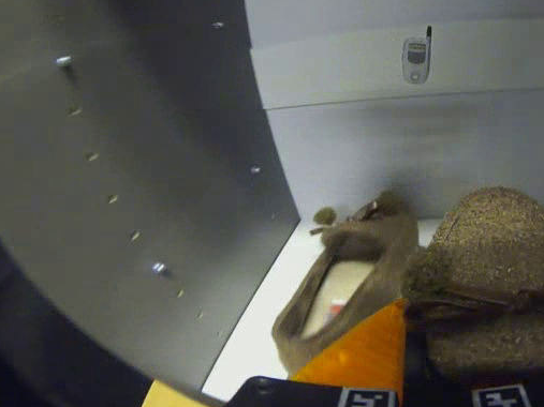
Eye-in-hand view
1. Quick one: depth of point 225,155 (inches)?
12.4 in.
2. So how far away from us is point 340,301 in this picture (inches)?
10.4 in.
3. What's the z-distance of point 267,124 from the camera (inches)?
14.5 in.
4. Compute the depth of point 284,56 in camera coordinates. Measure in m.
0.314 m.
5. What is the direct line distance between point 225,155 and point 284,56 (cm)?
12.1 cm.
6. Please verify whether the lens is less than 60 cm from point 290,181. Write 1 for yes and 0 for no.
1
